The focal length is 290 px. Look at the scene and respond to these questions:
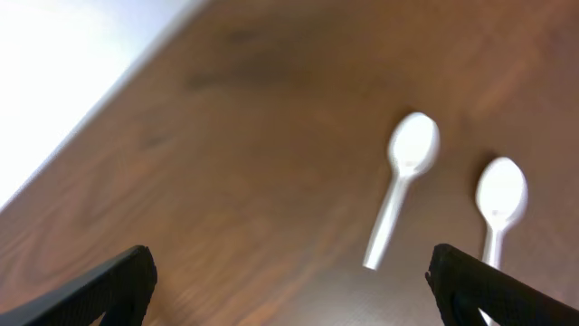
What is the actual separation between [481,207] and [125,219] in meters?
0.412

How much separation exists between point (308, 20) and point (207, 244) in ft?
0.975

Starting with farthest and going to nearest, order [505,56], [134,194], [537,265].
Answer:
[134,194], [505,56], [537,265]

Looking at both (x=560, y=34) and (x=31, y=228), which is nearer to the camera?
(x=560, y=34)

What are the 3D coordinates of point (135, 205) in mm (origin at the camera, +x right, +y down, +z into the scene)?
(-194, 55, 373)

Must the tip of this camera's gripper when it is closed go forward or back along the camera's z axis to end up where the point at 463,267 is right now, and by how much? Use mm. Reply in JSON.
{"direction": "back", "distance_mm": 17}

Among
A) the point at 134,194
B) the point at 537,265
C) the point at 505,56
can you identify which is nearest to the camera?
the point at 537,265

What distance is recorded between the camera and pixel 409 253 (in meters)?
0.304

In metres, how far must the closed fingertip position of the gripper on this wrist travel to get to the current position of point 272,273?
0.252

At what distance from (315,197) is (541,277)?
22.9 cm

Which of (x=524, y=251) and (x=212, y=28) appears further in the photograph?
(x=212, y=28)

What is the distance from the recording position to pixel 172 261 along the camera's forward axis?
0.355 metres

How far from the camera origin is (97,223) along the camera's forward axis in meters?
0.381

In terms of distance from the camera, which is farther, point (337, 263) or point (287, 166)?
point (287, 166)

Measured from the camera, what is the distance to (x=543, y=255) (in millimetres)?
281

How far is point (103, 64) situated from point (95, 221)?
0.203m

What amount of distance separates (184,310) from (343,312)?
7.29 inches

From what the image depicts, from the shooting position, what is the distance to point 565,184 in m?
0.284

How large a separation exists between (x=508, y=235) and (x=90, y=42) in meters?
0.514

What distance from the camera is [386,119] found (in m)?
0.325

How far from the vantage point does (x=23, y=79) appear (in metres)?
0.346

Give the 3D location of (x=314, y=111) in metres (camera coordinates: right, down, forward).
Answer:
(0.032, -0.058, 0.342)

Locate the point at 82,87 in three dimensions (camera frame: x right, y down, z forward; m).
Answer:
(-0.263, -0.096, 0.375)

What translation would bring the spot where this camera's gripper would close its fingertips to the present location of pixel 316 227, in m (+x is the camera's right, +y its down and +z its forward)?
(0.033, 0.038, 0.231)

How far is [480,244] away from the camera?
0.292 meters

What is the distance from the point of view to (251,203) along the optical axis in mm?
344

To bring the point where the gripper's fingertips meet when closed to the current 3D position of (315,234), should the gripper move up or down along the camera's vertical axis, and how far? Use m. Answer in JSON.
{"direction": "down", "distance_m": 0.045}
